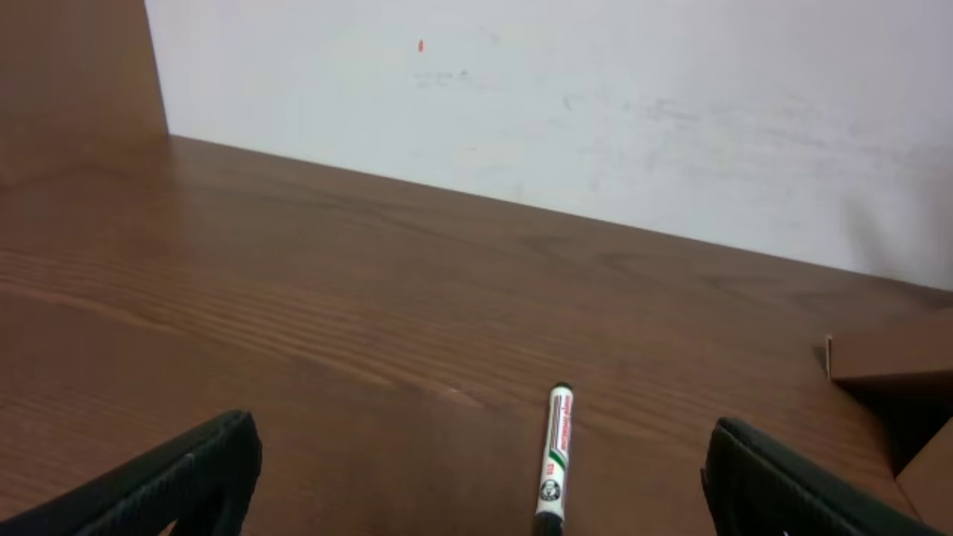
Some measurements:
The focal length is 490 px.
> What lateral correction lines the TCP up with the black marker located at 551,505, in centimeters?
I'd say 4cm right.
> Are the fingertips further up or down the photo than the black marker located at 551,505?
In the photo, the fingertips appear further up.
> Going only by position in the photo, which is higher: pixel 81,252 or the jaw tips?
In the photo, pixel 81,252 appears higher than the jaw tips.
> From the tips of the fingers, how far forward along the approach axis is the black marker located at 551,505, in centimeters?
Around 10cm forward.
